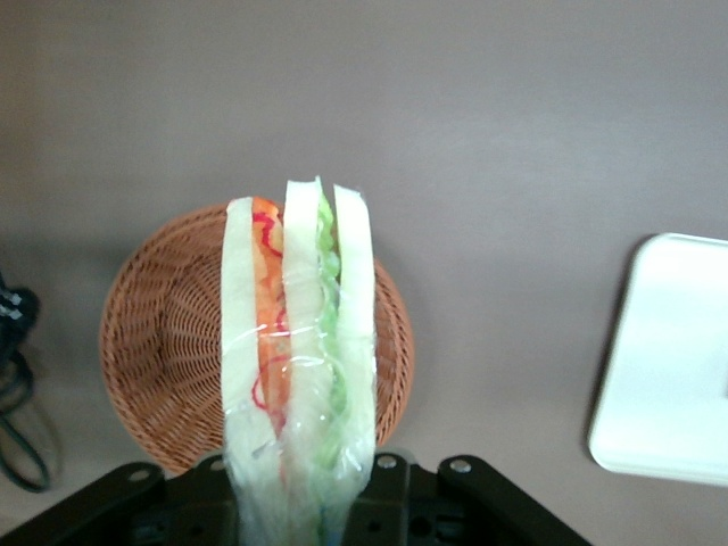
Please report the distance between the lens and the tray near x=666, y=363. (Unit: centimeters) 47.7 cm.
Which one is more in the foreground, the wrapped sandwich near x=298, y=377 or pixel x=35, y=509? The wrapped sandwich near x=298, y=377.
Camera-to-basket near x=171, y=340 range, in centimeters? 45.9 cm.
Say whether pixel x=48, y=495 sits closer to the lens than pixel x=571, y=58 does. No.
